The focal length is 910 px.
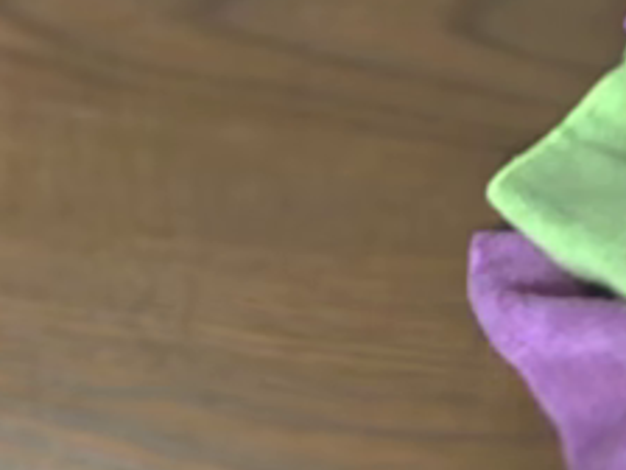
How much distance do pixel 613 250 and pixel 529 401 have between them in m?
0.083

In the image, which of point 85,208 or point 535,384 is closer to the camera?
point 535,384

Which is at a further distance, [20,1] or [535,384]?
[20,1]

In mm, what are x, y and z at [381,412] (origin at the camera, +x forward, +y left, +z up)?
(425, -33, -84)

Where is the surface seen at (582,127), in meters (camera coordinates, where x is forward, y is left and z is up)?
(0.439, -0.132, 0.052)

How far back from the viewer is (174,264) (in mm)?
442

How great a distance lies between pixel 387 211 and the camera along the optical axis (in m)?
0.443

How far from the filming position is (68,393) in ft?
1.418

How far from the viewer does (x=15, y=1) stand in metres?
0.469

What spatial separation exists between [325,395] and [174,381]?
72mm

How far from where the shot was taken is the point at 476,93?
17.83 inches

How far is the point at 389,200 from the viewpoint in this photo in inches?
17.48

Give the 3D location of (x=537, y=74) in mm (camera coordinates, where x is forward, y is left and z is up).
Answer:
(454, -113, 80)

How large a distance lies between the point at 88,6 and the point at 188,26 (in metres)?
0.053

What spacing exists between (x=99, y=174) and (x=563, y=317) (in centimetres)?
23.2

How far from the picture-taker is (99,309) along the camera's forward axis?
1.440 feet

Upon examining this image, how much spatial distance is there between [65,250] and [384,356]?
0.162 meters

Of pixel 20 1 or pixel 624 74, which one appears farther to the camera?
pixel 20 1

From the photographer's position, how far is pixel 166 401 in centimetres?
43.0

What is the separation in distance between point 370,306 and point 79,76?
0.607 feet

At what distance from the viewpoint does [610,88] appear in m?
0.427
